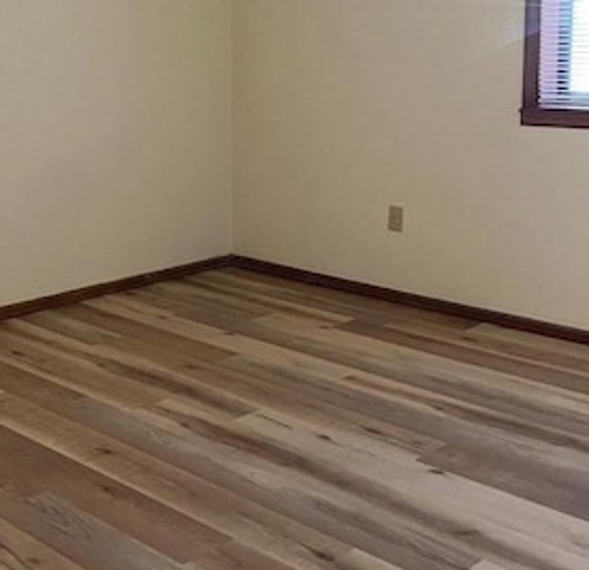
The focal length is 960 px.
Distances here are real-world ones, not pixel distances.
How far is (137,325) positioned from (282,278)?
3.25 feet

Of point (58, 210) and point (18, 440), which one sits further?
point (58, 210)

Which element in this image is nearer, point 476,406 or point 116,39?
point 476,406

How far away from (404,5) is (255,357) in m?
1.70

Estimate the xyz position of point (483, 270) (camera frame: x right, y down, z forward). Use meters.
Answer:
(0.83, -0.07, 4.17)

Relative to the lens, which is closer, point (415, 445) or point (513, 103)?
point (415, 445)

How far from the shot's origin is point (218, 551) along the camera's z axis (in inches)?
95.1

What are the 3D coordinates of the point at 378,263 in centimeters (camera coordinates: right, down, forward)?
(41, -11, 458)

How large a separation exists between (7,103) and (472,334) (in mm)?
2244

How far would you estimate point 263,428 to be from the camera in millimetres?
3141

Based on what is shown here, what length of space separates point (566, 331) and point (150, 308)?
188cm

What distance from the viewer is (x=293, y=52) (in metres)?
4.72

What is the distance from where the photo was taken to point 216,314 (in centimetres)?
440

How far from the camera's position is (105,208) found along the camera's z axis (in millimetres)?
4677

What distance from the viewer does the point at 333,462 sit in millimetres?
2888

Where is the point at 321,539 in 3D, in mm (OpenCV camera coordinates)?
(71, 617, 2461)

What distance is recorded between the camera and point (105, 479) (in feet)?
9.22

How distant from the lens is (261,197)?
5.07 meters

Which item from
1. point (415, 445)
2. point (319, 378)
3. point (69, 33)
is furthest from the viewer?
point (69, 33)

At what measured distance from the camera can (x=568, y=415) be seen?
10.5 feet

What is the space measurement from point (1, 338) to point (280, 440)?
161 cm

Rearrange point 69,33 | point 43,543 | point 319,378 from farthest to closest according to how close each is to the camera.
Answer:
point 69,33
point 319,378
point 43,543

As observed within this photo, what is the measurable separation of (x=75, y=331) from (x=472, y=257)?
5.67 ft
